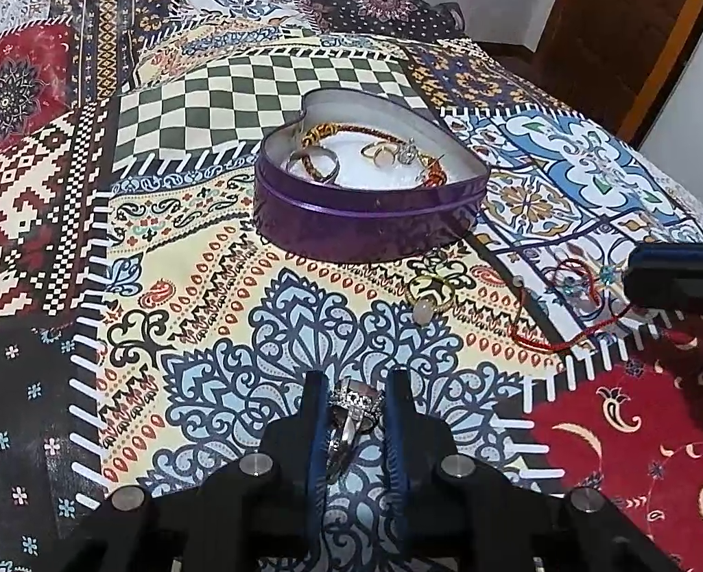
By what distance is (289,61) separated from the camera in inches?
10.36

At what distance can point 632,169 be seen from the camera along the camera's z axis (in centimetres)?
27.8

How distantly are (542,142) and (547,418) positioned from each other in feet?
0.69

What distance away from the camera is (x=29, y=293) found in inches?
5.63

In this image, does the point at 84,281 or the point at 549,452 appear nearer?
the point at 549,452

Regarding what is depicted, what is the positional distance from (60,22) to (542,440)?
0.64 metres

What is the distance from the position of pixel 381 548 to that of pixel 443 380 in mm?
61

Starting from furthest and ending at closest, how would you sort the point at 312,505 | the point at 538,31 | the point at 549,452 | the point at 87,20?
the point at 538,31, the point at 87,20, the point at 549,452, the point at 312,505

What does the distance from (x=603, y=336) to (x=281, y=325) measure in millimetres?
127

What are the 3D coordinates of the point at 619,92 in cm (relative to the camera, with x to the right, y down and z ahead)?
(117.7, -84.8, 143.5)

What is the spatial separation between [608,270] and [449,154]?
0.10 meters

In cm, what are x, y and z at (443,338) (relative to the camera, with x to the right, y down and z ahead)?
(3.3, 1.9, 15.1)

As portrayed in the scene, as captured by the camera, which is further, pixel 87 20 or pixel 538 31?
pixel 538 31

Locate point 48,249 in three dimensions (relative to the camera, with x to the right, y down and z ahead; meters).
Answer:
(-0.146, -0.017, 0.164)

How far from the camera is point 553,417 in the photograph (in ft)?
0.42

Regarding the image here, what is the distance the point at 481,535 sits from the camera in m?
0.06

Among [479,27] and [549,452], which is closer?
[549,452]

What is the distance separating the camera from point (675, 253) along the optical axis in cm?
12.8

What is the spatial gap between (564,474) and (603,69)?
6.649 feet

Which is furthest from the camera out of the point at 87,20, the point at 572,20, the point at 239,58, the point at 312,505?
the point at 572,20

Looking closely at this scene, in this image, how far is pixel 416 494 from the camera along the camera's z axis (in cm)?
7.6

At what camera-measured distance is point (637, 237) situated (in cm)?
18.7

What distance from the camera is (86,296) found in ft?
0.50
